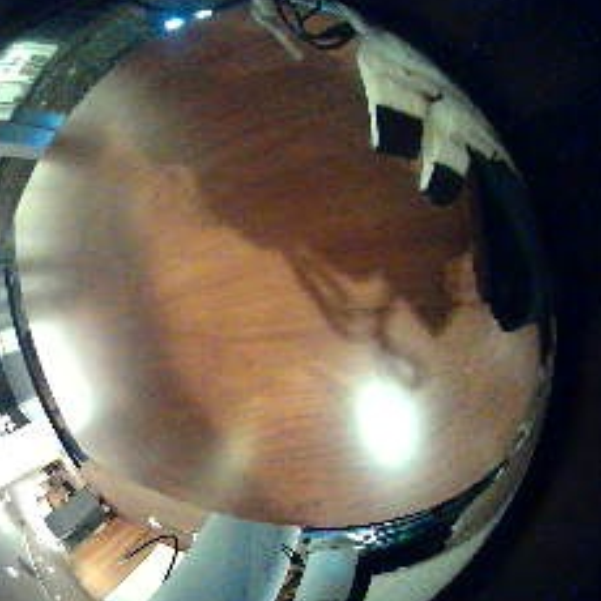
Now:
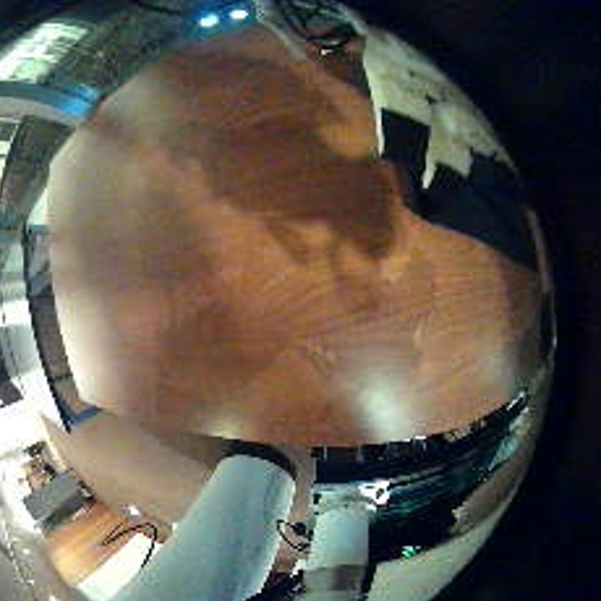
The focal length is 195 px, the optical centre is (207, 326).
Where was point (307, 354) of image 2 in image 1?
[274, 472]
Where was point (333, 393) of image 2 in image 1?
[303, 498]
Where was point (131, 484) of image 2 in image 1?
[149, 498]
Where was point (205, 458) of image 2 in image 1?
hidden
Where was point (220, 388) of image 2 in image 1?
[197, 480]
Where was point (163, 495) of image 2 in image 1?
[180, 507]
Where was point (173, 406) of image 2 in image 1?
[160, 481]
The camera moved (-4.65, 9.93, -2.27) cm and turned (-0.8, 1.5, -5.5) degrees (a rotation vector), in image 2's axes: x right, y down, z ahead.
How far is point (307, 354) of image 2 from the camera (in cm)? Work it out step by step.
Same point in image 1: (274, 472)
Lens distortion: too large to triangulate
Estimated depth ≈ 15.8 cm
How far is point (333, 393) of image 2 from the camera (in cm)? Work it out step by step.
Same point in image 1: (303, 498)
Lens distortion: too large to triangulate
Estimated depth ≈ 15.3 cm
